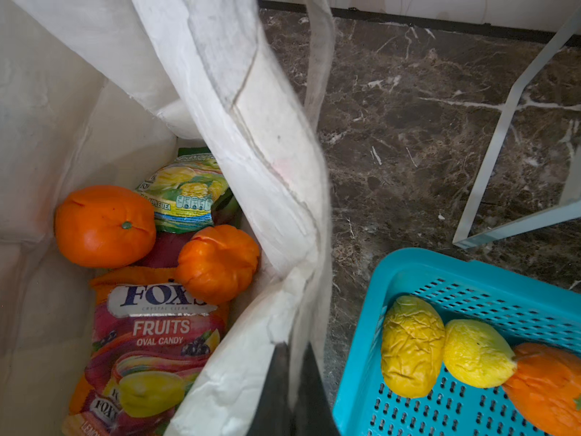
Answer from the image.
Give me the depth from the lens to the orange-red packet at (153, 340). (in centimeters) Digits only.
18.2
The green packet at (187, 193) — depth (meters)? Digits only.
0.228
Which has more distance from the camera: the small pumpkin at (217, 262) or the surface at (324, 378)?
surface at (324, 378)
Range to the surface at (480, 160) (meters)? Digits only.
0.288
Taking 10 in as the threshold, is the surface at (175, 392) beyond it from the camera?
No.
